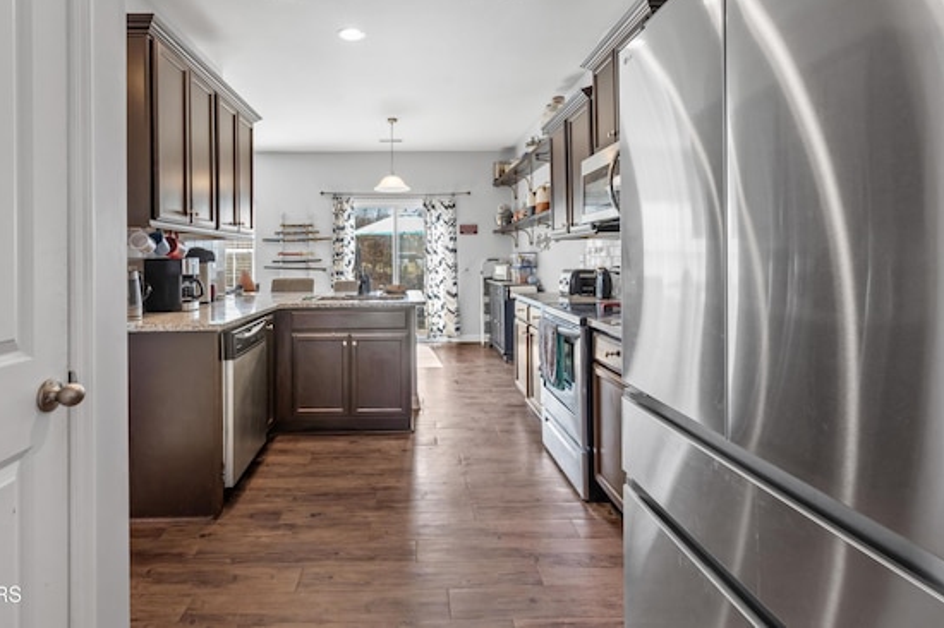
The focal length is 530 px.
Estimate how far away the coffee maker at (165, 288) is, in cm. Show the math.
Opposite edges: (163, 258), (162, 312)
Physical span ~ 30.9 cm
Span in the image = sqrt((163 - 162)**2 + (312 - 258)**2) = 54 px
Depth = focal length * physical span / span in the image = 530 * 30.9 / 54 = 303.3 cm
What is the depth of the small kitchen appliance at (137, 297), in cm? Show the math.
Opposite edges: (139, 269), (139, 321)
Physical span ~ 27.2 cm
Span in the image = 321 - 269 = 52 px
Depth = focal length * physical span / span in the image = 530 * 27.2 / 52 = 277.2 cm
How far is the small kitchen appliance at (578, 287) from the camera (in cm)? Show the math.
Opposite edges: (558, 285), (597, 285)
Physical span ~ 29.5 cm
Span in the image = 597 - 558 = 39 px
Depth = focal length * physical span / span in the image = 530 * 29.5 / 39 = 400.9 cm
